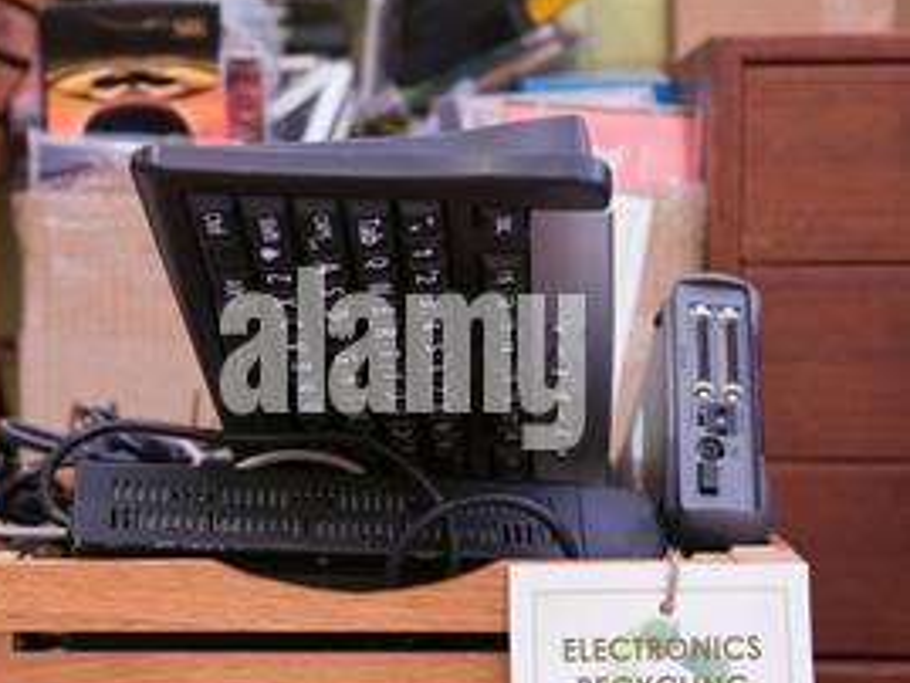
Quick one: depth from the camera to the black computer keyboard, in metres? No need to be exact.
1.04 m

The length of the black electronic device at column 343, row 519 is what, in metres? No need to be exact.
0.27 m

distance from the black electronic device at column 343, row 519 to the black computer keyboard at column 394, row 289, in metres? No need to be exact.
0.11 m

